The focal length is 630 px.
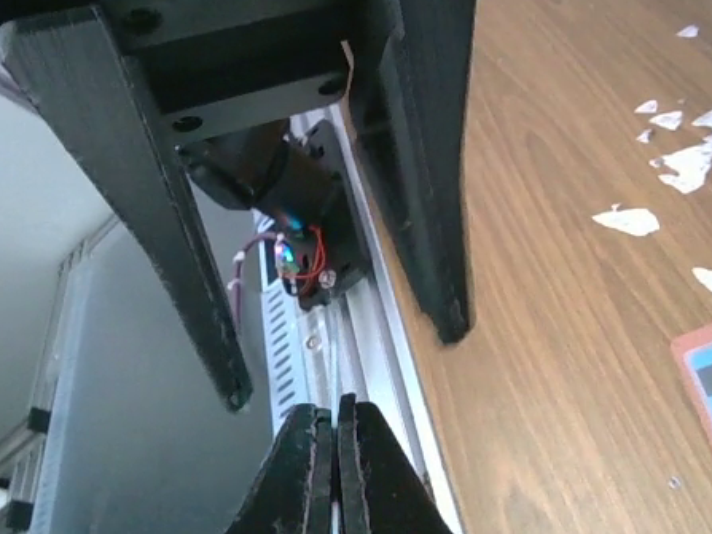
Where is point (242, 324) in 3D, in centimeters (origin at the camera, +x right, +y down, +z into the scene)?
(-10.1, 5.1, 55.7)

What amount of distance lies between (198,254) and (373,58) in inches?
2.30

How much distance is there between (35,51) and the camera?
0.099 m

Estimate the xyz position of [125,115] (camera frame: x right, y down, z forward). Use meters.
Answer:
(-0.040, -0.026, 0.104)

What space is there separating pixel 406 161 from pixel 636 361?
233 mm

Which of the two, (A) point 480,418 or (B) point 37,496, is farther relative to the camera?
(B) point 37,496

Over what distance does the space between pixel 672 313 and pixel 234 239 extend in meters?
0.432

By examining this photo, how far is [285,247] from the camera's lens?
53.5 cm

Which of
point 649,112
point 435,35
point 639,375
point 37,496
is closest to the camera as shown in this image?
point 435,35

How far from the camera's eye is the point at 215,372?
11.5 cm

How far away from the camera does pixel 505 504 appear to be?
0.323 meters

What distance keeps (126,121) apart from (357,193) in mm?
420

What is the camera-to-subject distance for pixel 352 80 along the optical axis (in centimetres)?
15.7

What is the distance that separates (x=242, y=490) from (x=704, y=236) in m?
0.347

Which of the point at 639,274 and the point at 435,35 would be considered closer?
the point at 435,35

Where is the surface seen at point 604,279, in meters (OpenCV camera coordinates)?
(0.131, 0.006, 0.335)

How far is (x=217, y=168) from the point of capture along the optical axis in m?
0.436

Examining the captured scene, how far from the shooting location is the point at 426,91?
0.117 meters

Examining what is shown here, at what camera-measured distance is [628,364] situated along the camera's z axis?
0.309 m

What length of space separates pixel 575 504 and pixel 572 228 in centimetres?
14.8

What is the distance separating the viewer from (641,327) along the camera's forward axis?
0.311 metres

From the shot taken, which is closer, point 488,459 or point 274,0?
point 274,0

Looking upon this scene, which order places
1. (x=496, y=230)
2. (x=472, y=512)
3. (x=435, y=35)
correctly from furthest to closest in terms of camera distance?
(x=496, y=230) > (x=472, y=512) > (x=435, y=35)
